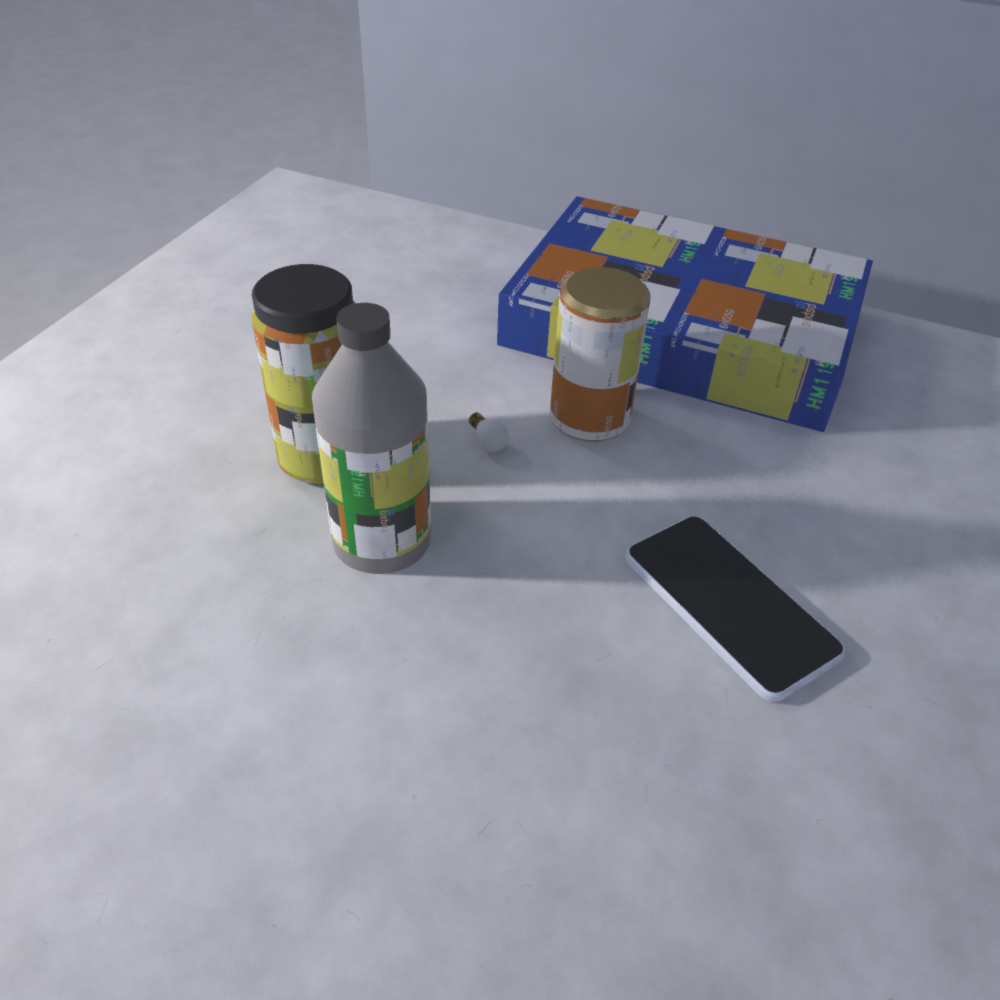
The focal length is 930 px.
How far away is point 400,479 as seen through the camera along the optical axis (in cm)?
57.8

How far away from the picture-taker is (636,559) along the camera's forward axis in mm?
637

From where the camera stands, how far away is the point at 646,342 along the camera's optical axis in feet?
2.51

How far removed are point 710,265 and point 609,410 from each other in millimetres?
215

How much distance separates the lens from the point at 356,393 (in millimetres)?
539

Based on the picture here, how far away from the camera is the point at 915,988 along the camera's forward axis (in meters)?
0.45

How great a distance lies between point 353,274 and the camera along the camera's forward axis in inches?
35.75

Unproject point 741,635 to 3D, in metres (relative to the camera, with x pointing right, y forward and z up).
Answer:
(0.154, 0.593, -0.087)

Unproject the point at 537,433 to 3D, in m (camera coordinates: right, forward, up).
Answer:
(0.030, 0.743, 0.053)

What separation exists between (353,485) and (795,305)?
434 millimetres

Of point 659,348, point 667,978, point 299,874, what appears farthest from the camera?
point 659,348

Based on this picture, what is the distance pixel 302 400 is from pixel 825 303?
0.46 meters

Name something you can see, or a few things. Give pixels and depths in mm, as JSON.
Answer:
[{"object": "can", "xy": [598, 352], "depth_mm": 674}, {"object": "bottle", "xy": [373, 447], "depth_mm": 553}]

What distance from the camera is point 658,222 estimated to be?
890 mm

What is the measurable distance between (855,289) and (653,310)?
0.615ft

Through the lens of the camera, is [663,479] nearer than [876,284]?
Yes

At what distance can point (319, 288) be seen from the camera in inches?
24.04

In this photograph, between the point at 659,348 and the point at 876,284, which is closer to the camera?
the point at 659,348
